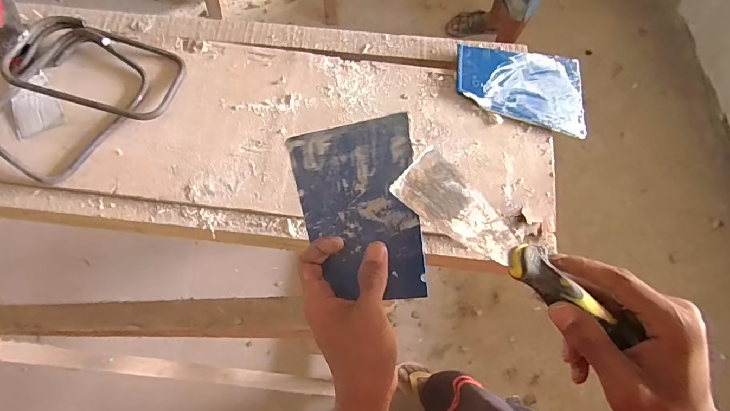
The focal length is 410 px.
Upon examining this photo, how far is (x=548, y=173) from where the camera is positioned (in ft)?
1.463

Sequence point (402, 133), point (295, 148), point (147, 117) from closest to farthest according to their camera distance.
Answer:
point (402, 133) < point (295, 148) < point (147, 117)

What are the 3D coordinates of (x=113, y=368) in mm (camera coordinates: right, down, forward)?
(-528, 342, 863)

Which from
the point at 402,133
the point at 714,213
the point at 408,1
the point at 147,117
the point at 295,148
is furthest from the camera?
the point at 408,1

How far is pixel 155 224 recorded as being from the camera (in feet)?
1.390

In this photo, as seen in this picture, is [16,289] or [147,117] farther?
[16,289]

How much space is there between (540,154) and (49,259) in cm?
154.6

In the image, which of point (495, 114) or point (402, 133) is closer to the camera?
point (402, 133)

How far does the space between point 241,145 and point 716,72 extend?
6.316 ft

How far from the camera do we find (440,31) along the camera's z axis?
74.59 inches

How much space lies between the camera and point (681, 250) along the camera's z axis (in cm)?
147.0

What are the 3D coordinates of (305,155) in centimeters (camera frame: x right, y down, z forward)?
(-5.2, -4.3, 35.4)

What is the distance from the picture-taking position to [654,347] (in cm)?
23.8

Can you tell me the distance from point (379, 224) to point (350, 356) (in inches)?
3.92

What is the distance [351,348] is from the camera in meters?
0.287

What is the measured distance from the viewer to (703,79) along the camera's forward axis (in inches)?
64.16

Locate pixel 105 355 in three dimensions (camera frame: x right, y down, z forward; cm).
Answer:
(-56.0, 32.3, 88.7)

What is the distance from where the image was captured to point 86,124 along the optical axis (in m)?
0.442

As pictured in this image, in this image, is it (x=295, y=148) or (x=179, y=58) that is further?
(x=179, y=58)

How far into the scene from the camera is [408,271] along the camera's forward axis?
0.308 m

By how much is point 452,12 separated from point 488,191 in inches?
71.99

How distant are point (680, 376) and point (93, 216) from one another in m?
0.499

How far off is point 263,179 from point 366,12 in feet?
5.300
